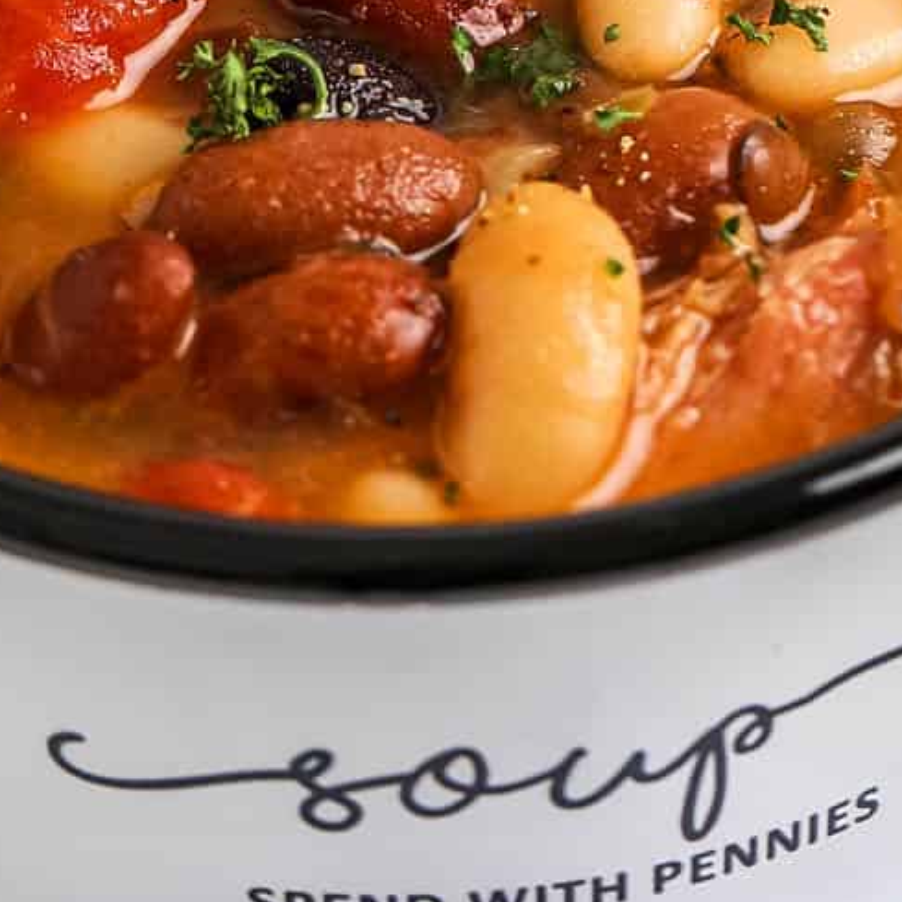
The distance separating the white cannellini bean at (539, 349) and the pinto bean at (318, 192) is roughly two centimetres.
Between the spot at pixel (371, 288) and the spot at pixel (882, 205), the distance is three centimetres.
A string stretched from the spot at pixel (764, 261) to the spot at pixel (192, 626) would measure four centimetres.
The distance between the lens and the white cannellini bean at (539, 349) is thirty-six centimetres.
From the lens, the pinto bean at (318, 192) is about thirty-seven centimetres away.
The spot at pixel (882, 205) appears at a camera distance of thirty-eight centimetres.
From the viewpoint of this photo, the spot at pixel (192, 626) is thirty-five centimetres away.
